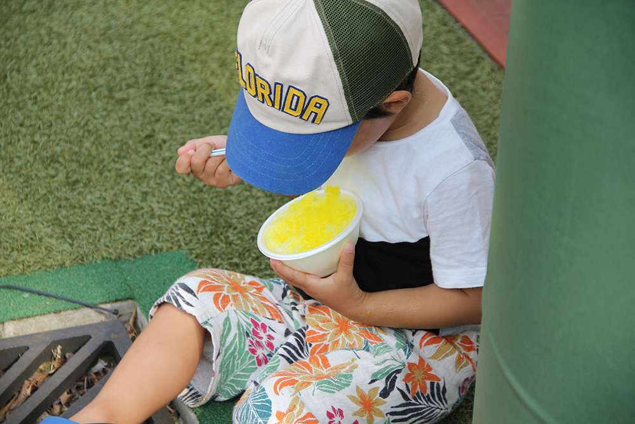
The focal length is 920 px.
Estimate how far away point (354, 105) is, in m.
0.916
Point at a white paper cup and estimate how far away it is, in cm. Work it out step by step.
Pixel: (319, 253)
Opposite edges: (267, 256), (359, 225)
Size in pixels = √((359 - 267)² + (256 - 225)²) = 97 px
Real size ≈ 10.4 cm
Distance from the camera = focal length · real size / size in pixels = 920 · 10.4 / 97 = 98.6 cm
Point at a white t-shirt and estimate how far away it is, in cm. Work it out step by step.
Pixel: (427, 197)
Opposite edges: (423, 71), (446, 287)
Size in pixels = √((446 - 423)² + (287 - 71)²) = 217 px
Real size ≈ 23.3 cm
Distance from the camera = focal length · real size / size in pixels = 920 · 23.3 / 217 = 98.8 cm
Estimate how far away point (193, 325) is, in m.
1.061
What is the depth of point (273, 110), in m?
0.941
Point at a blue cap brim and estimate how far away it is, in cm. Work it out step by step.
Pixel: (283, 154)
Opposite edges: (227, 145), (340, 161)
Size in pixels = √((340 - 227)² + (161 - 145)²) = 114 px
Real size ≈ 11.9 cm
Distance from the camera = focal length · real size / size in pixels = 920 · 11.9 / 114 = 96.0 cm
